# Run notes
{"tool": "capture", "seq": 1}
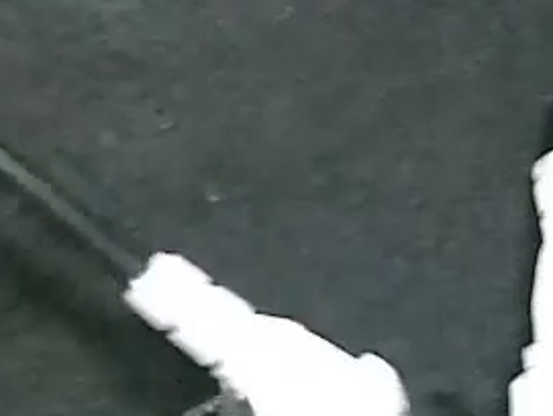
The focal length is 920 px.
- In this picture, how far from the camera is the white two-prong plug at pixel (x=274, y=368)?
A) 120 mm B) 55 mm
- A) 120 mm
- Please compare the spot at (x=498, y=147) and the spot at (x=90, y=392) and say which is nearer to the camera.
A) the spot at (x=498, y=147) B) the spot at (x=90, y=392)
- B) the spot at (x=90, y=392)
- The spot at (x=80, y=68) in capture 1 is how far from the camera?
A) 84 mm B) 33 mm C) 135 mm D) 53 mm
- C) 135 mm
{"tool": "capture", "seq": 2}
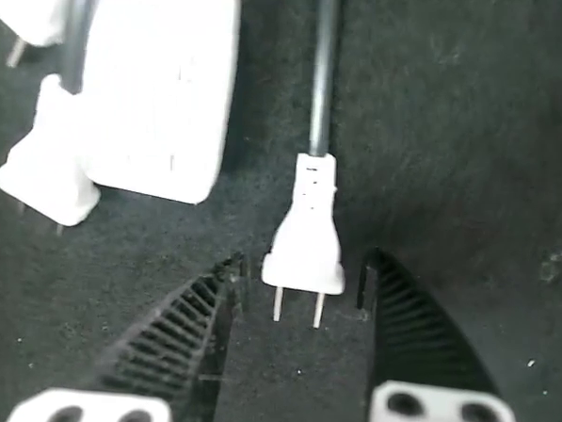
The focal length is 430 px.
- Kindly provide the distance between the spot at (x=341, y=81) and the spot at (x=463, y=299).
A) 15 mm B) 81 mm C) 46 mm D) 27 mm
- B) 81 mm
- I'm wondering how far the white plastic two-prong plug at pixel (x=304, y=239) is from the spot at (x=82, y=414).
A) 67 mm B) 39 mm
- A) 67 mm
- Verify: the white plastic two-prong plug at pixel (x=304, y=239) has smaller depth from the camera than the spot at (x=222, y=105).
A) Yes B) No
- B) No
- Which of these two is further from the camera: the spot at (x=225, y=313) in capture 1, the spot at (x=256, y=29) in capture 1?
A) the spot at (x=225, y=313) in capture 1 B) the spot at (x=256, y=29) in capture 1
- B) the spot at (x=256, y=29) in capture 1
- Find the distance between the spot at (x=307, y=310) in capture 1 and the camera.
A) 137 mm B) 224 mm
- A) 137 mm
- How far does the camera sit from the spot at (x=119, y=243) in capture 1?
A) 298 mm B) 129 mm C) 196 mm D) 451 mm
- B) 129 mm
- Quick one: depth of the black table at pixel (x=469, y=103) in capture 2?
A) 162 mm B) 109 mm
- B) 109 mm
